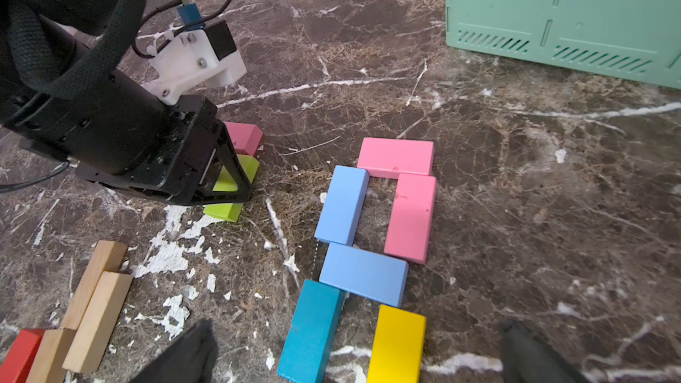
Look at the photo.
Please say whether the red block seen at (x=20, y=364) lies to the right of the robot's hand. Yes or no? -> no
Please say whether the pink block seen at (x=409, y=227) lies to the right of the robot's hand. Yes or no? -> yes
Please say whether the blue block seen at (x=308, y=344) lies to the right of the robot's hand. Yes or no? -> no
How far in the gripper's pointing direction does the blue block seen at (x=308, y=344) lie beyond the fingertips? No need to be exact. -> The blue block seen at (x=308, y=344): 7 centimeters.
Is moving up or moving down in the wrist cam view what aims the gripper at the red block seen at (x=20, y=364)? -> It's down.
